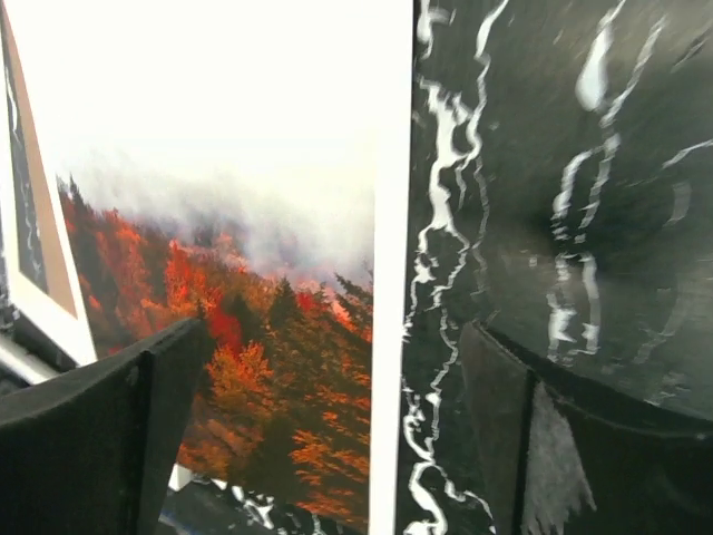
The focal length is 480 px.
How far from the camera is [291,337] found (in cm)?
29.0

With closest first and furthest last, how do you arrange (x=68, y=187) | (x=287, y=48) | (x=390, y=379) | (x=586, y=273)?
(x=586, y=273) → (x=287, y=48) → (x=390, y=379) → (x=68, y=187)

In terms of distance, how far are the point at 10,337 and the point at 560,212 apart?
0.560m

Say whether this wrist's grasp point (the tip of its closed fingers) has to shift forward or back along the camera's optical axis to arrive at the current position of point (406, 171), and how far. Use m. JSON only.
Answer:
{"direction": "forward", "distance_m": 0.073}

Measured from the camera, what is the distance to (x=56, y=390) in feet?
0.291

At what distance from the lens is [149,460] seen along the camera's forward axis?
0.362ft

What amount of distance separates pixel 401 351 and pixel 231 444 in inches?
6.56

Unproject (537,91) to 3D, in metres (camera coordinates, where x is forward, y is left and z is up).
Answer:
(0.185, -0.070, 0.067)

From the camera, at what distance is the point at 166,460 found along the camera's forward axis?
122 millimetres

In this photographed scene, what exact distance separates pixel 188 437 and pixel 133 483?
27.9 cm

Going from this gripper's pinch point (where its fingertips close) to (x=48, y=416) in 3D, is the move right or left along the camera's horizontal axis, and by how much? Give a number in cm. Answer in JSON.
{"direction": "left", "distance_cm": 4.0}

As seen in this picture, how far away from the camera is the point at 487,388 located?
122 millimetres

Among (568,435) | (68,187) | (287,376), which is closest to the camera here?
(568,435)

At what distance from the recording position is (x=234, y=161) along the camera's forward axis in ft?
0.887

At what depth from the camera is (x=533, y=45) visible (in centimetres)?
18.1

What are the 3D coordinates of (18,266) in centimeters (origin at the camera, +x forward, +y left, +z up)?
(44.9, 31.8, 0.0)

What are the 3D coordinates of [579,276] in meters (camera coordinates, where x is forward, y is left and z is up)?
(0.198, -0.092, -0.004)

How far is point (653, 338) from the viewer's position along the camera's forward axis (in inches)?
7.53

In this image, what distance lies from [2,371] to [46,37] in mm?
388

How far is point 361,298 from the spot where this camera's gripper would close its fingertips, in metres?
0.107

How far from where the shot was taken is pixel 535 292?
0.210 meters

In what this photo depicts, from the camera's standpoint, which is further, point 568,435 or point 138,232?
point 138,232

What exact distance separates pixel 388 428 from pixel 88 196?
27.2 cm

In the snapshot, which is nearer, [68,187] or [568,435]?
[568,435]

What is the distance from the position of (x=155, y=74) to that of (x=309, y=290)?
155mm

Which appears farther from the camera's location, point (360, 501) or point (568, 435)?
point (360, 501)

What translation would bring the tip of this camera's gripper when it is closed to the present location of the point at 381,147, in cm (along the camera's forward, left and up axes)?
(7.5, -2.0, 7.4)
